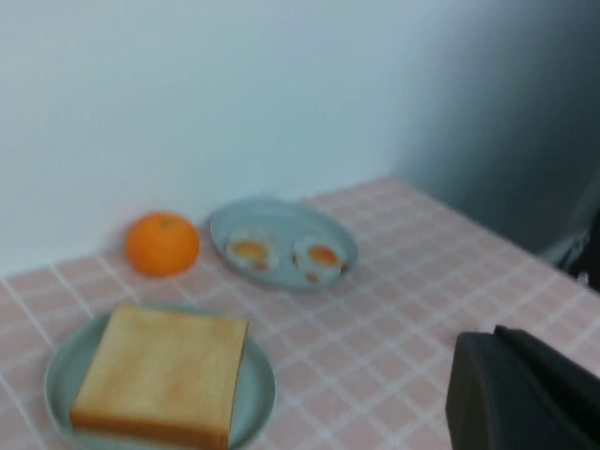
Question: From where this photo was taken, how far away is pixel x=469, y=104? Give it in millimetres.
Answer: Roughly 1015 mm from the viewpoint.

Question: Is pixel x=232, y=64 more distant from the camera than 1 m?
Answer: no

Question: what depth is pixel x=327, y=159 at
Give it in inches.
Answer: Around 32.7 in.

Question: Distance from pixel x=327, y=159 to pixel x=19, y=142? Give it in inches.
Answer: About 17.3 in.

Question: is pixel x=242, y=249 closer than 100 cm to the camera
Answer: yes

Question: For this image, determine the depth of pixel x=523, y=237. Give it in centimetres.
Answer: Roughly 154.7 cm from the viewpoint.

